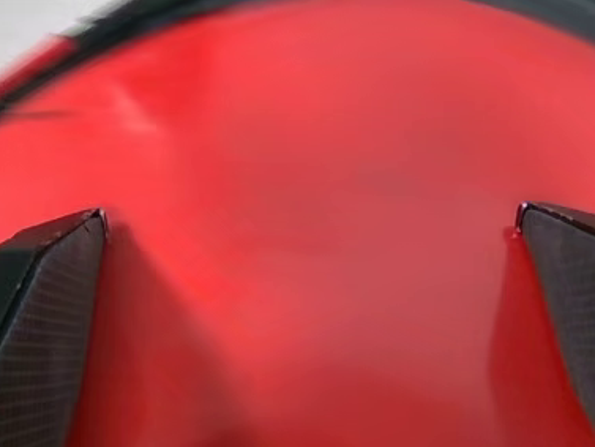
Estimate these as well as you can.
1. Estimate depth: the surface at (49, 373). Reply in plain English.
About 3.0 in from the camera.
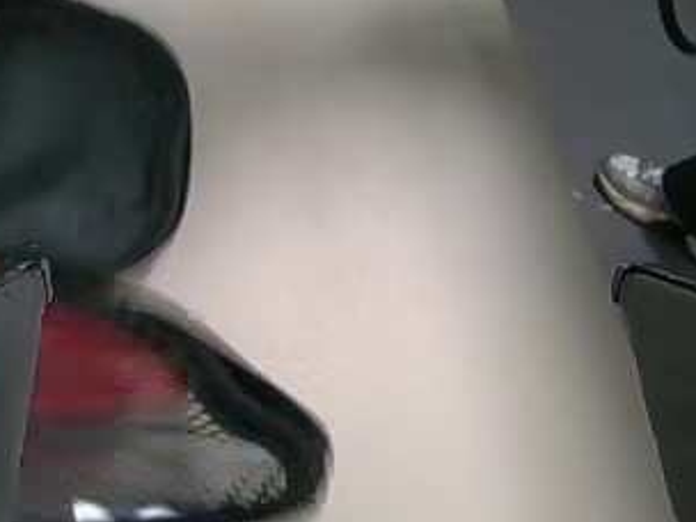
2. Estimate depth: the surface at (518, 330). Reply in plain English.
About 10.9 in from the camera.
